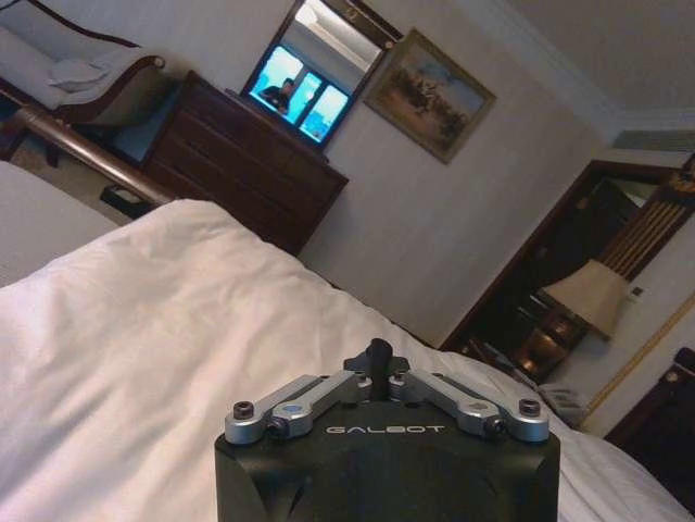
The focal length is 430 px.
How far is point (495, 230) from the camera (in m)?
3.451
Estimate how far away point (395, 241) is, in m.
3.399
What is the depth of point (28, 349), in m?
0.443
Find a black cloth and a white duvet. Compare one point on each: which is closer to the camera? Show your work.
Black cloth: at (274, 95), depth ~ 293.7 cm
White duvet: at (177, 318), depth ~ 70.8 cm
Depths: 70.8 < 293.7
Answer: white duvet
